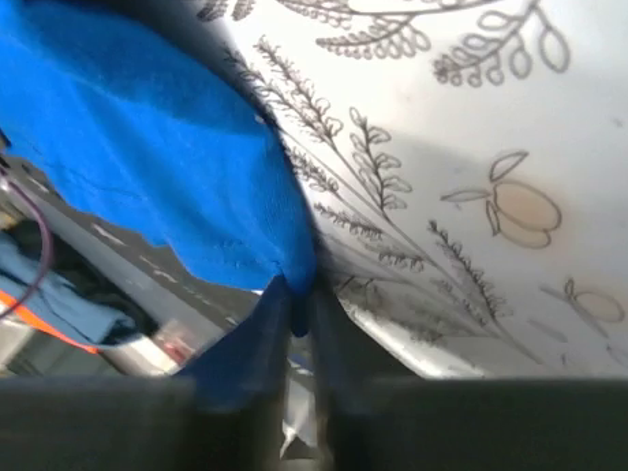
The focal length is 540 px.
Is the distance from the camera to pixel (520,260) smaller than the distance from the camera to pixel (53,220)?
yes

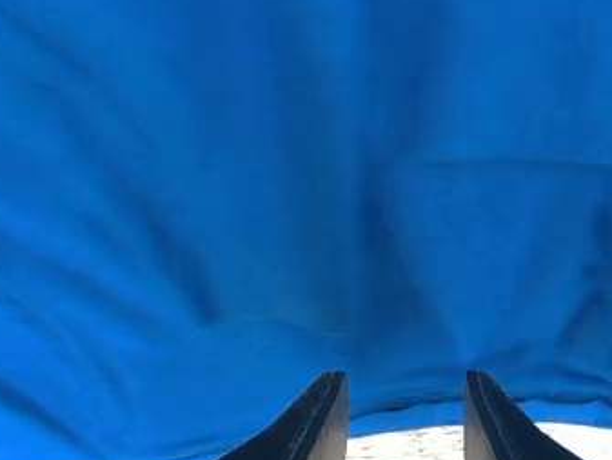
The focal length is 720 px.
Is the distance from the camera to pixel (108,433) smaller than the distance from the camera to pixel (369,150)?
no

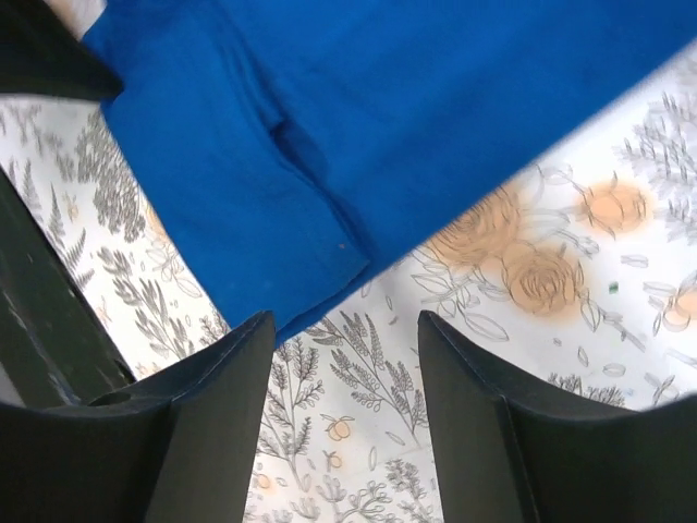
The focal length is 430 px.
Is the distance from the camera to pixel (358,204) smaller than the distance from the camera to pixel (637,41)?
no

